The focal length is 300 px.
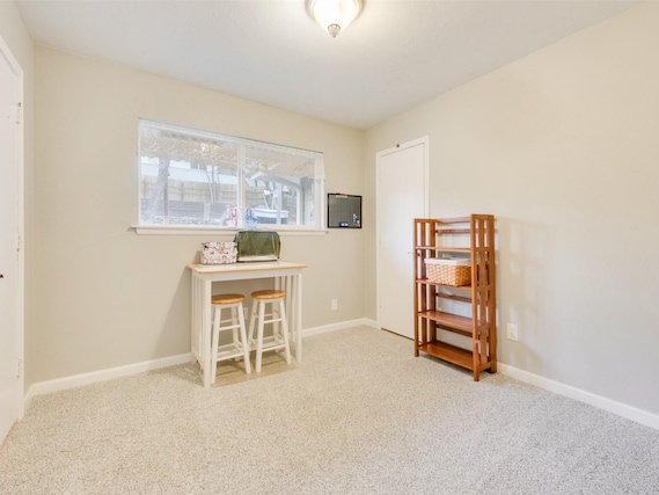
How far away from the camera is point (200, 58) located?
227cm

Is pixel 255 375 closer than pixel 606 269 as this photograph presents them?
No

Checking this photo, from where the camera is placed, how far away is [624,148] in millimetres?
1875

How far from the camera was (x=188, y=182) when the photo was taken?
8.95ft

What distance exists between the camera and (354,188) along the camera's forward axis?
378 cm

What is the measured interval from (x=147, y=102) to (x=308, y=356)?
8.45ft

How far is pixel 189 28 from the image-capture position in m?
1.95

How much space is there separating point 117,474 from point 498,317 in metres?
2.65

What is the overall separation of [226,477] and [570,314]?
2322 mm

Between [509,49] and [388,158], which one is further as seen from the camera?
[388,158]

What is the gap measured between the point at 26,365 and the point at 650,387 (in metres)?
3.85

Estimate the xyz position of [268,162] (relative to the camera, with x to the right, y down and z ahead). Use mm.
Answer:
(-643, -883, 3165)

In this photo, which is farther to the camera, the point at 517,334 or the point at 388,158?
the point at 388,158

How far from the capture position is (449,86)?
275 cm

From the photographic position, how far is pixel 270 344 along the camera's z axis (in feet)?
8.65

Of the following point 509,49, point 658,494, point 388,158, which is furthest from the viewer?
point 388,158

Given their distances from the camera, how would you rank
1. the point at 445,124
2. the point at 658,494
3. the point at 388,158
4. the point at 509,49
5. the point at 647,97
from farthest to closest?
the point at 388,158 → the point at 445,124 → the point at 509,49 → the point at 647,97 → the point at 658,494

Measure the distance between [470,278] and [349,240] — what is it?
1.58 m

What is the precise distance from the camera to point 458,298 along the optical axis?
267 centimetres

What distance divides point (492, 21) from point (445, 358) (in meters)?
2.43

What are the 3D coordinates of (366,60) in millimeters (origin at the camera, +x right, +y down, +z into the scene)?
(283, -1431, 2338)

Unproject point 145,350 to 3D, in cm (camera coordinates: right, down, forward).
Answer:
(-152, 85, 247)

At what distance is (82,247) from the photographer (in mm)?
2224
